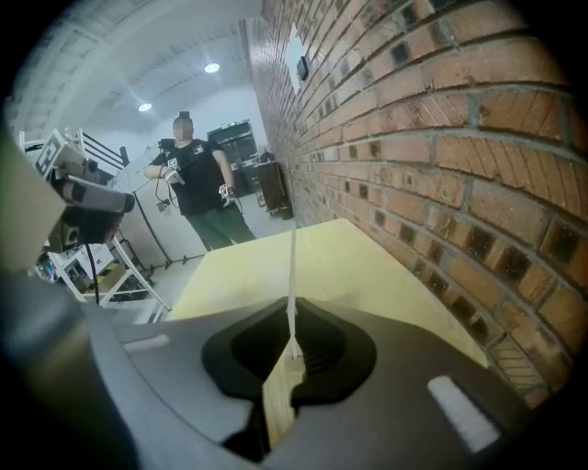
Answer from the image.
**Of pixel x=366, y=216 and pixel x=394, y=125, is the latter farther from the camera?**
nope

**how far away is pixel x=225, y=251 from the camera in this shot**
51.6 cm

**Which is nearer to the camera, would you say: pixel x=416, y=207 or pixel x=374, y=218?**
pixel x=416, y=207

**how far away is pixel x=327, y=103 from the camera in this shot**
38.8 cm

